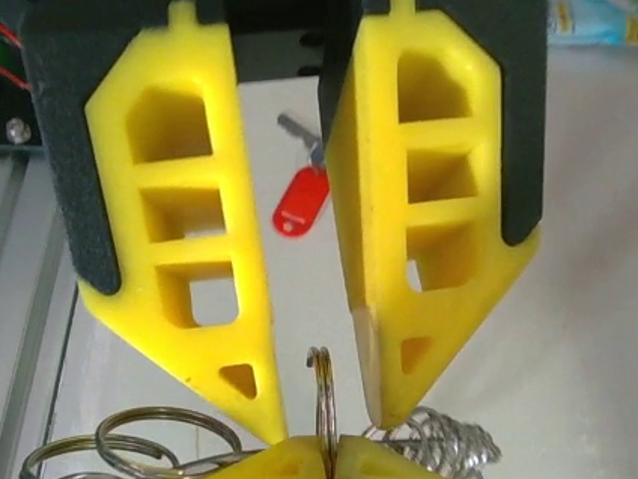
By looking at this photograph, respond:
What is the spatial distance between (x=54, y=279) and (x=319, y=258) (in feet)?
0.45

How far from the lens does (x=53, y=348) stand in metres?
0.28

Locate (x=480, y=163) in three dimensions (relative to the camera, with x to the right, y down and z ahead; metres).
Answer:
(0.024, -0.011, 0.087)

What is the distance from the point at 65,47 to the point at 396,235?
0.168ft

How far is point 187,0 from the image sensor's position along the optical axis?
79 millimetres

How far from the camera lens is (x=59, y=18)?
0.08 m

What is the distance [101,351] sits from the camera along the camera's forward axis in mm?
284

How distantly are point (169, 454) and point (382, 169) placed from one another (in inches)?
8.24

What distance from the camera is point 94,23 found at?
7.7 centimetres

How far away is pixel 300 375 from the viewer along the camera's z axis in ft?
0.93

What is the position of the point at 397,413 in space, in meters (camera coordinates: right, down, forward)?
(0.012, 0.027, 0.091)

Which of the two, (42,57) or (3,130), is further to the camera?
(3,130)

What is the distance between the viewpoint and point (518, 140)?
0.09 meters

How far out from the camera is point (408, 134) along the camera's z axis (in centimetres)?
8.4

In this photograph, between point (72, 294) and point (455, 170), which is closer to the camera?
point (455, 170)

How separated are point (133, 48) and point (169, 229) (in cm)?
2.7

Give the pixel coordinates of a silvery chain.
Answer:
(446, 446)

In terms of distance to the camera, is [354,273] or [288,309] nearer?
[354,273]

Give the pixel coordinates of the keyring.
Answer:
(324, 384)
